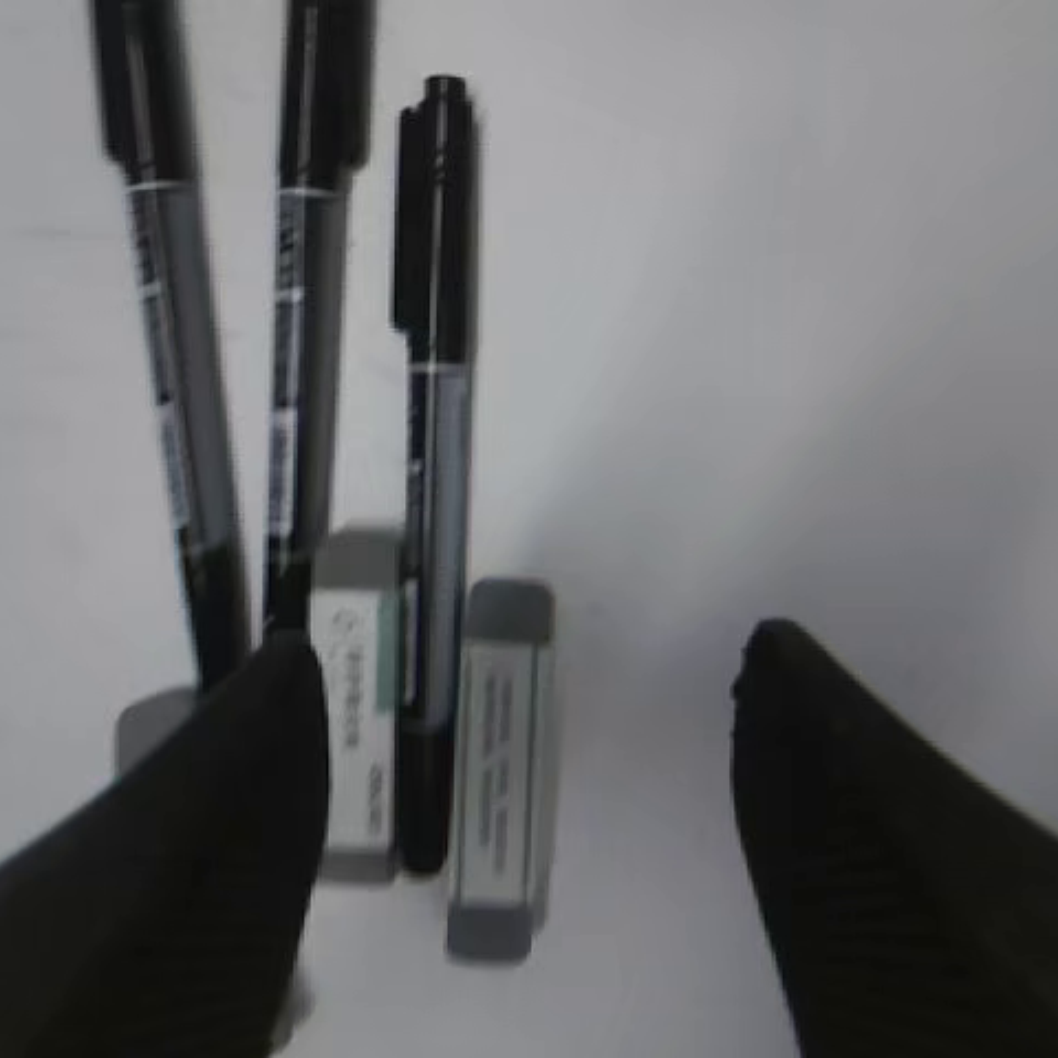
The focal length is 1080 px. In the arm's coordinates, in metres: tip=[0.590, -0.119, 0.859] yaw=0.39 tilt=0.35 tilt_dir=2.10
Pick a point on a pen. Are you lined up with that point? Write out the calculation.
Pen: pixel (430, 397)
Spot straight below the gripper: (552, 596)
Offset right in the picture: about -0.021 m
Offset up in the picture: about 0.036 m
Picture right, in the arm's axes = (cos(yaw), sin(yaw)) = (cos(0.39), sin(0.39)) = (0.925, 0.380)
Picture up, in the arm's axes = (-sin(yaw), cos(yaw)) = (-0.380, 0.925)
Move = offset right * picture right + offset up * picture up = -0.021 * (0.925, 0.380) + 0.036 * (-0.380, 0.925) = (-0.033, 0.025) m
Target = tip + move = (0.590, -0.119) + (-0.033, 0.025) = (0.557, -0.094) m
Length of the move = sqrt((-0.033)^2 + 0.025^2) = 0.041 m
Lined up (within 0.02 m)? 0.041 >= 0.02, so no
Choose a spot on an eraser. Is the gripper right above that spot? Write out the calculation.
Eraser: pixel (503, 761)
Spot straight below the gripper: (552, 596)
Offset right in the picture: about -0.008 m
Offset up in the picture: about -0.028 m
Picture right, in the arm's axes = (cos(yaw), sin(yaw)) = (cos(0.39), sin(0.39)) = (0.925, 0.380)
Picture up, in the arm's axes = (-sin(yaw), cos(yaw)) = (-0.380, 0.925)
Move = offset right * picture right + offset up * picture up = -0.008 * (0.925, 0.380) + (-0.028) * (-0.380, 0.925) = (0.003, -0.029) m
Target = tip + move = (0.590, -0.119) + (0.003, -0.029) = (0.593, -0.148) m
Length of the move = sqrt(0.003^2 + (-0.029)^2) = 0.029 m
Lined up (within 0.02 m)? 0.029 >= 0.02, so no
